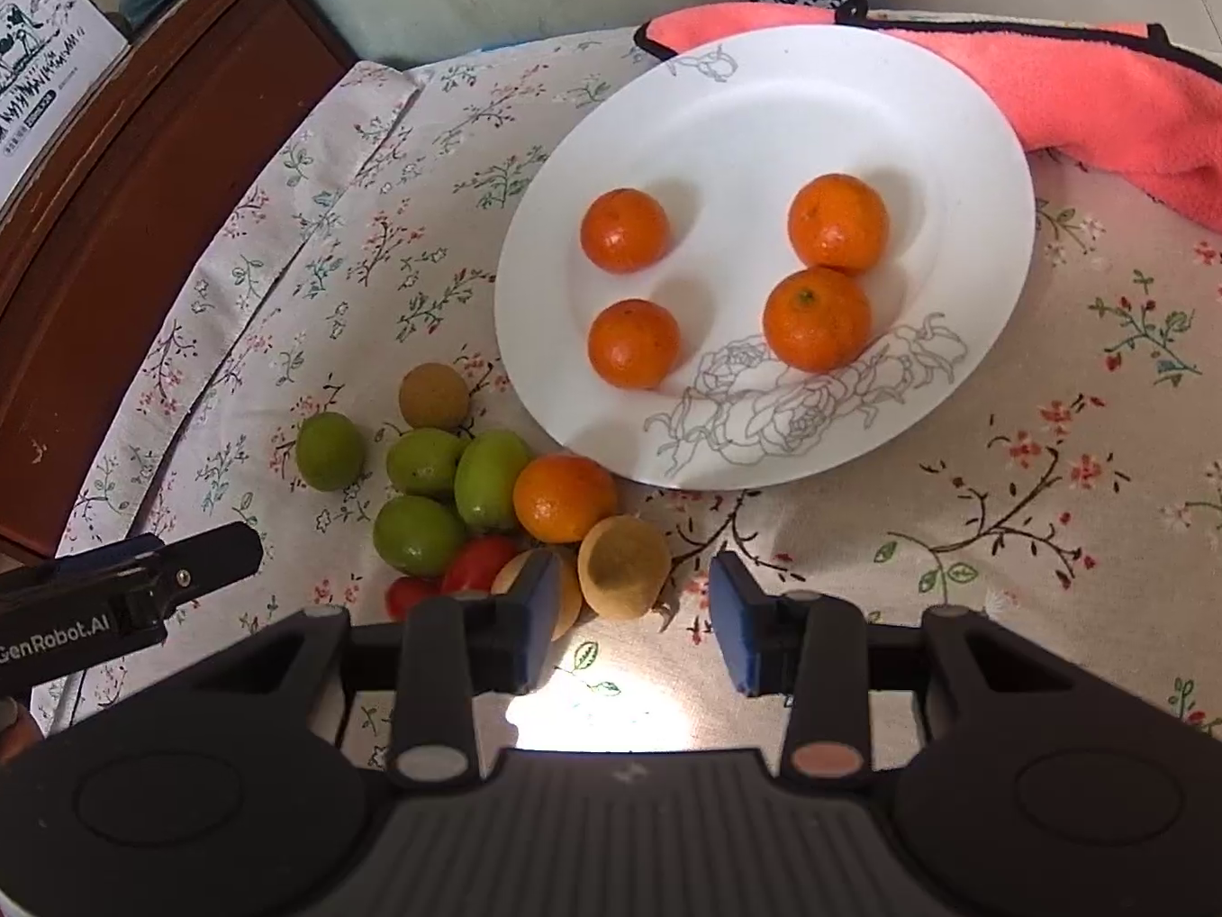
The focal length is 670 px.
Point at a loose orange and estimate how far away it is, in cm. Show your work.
Location: (564, 499)
Edges: (512, 499), (618, 499)
Size in the image = 618 - 512 = 106 px
Physical size ~ 3.2 cm
Depth = focal length * physical size / size in the image = 670 * 3.2 / 106 = 20.2 cm
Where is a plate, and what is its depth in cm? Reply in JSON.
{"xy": [954, 101], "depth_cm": 20.5}
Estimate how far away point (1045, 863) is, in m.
0.037
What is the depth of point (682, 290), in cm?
24.1
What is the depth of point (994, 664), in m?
0.073
